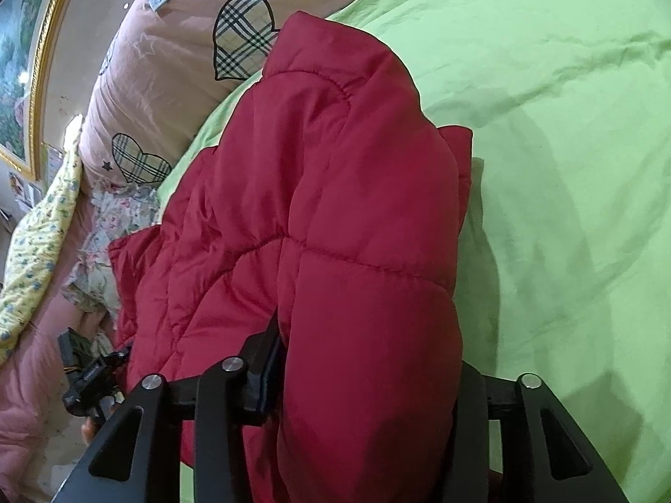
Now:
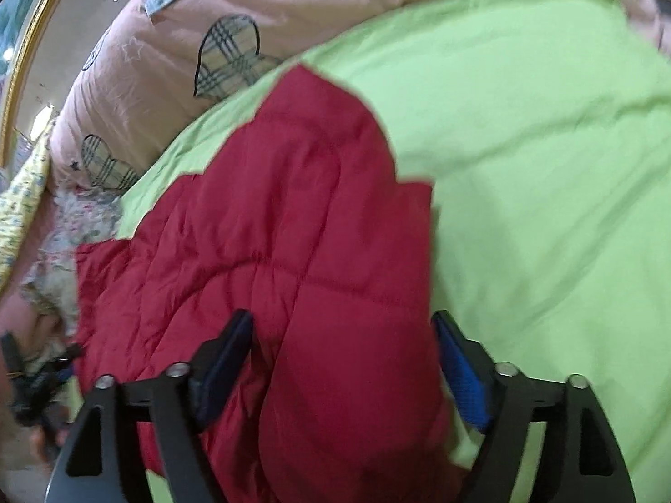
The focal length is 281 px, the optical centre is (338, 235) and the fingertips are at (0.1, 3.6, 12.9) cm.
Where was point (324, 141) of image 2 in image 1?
[334, 88]
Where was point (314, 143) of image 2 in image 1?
[322, 91]
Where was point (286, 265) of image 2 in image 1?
[293, 235]
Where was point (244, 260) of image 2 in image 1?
[269, 236]
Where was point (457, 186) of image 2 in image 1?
[498, 132]
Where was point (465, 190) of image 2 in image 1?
[507, 136]
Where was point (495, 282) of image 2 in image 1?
[553, 243]
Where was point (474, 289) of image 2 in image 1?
[528, 253]
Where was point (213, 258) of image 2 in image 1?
[237, 235]
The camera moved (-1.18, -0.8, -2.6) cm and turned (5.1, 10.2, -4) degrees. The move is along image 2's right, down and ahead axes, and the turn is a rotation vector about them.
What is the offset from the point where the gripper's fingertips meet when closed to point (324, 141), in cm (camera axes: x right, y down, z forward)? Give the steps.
Same point in image 1: (334, 88)
Lens distortion: noticeable, but triangulation still works here
Corrected for the turn = (334, 88) rotated by (-5.1, -10.2, 4) degrees = (294, 115)
Disparity in x = 294 − 324 = -30 px
Pixels from centre = 294 − 338 = -44 px
Depth = (focal length × move right − pixels from centre × move ahead) ÷ disparity = (281 × (-1.18) − (-44) × (-2.6)) ÷ (-30) = (-331.58 − 114.4) ÷ (-30) = -445.98 ÷ (-30) = 14.9 cm
Right of the camera ≈ -0.8 cm
Down from the camera ≈ -5.2 cm
Offset = (right, down, depth) − fingertips = (-0.8, -5.2, 14.9) − (0.1, 3.6, 12.9) = (-0.9, -8.8, 2.0) cm
Between the fingers? no
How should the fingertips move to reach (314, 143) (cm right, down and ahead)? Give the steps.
Same point in image 1: (322, 91)
Lens distortion: noticeable, but triangulation still works here
Corrected for the turn = (322, 91) rotated by (-5.1, -10.2, 4) degrees = (282, 116)
Disparity in x = 282 − 314 = -32 px
Pixels from centre = 282 − 338 = -56 px
Depth = (focal length × move right − pixels from centre × move ahead) ÷ disparity = (281 × (-1.18) − (-56) × (-2.6)) ÷ (-32) = (-331.58 − 145.6) ÷ (-32) = -477.18 ÷ (-32) = 14.9 cm
Right of the camera ≈ -1.4 cm
Down from the camera ≈ -5.1 cm
Offset = (right, down, depth) − fingertips = (-1.4, -5.1, 14.9) − (0.1, 3.6, 12.9) = (-1.5, -8.7, 2.0) cm
Between the fingers? no
